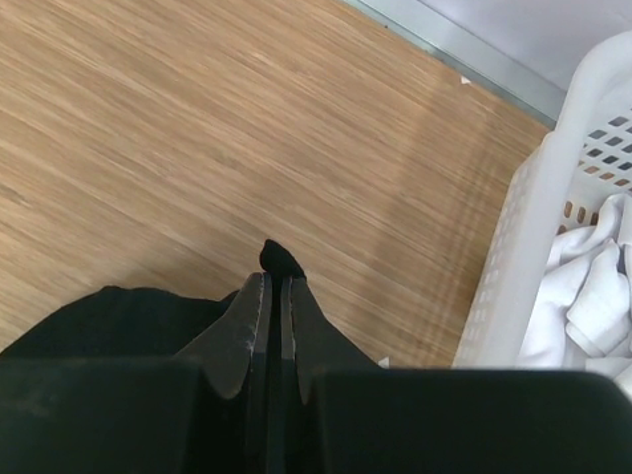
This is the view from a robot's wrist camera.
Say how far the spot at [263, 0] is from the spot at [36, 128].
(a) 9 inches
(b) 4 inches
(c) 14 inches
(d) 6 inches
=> d
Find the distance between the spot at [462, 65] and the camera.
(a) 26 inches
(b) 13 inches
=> b
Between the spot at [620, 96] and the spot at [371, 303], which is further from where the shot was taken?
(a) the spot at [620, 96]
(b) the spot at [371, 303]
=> b
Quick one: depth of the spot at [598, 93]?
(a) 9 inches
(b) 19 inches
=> a
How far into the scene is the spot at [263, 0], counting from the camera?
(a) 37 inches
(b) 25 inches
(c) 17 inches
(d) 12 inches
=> d
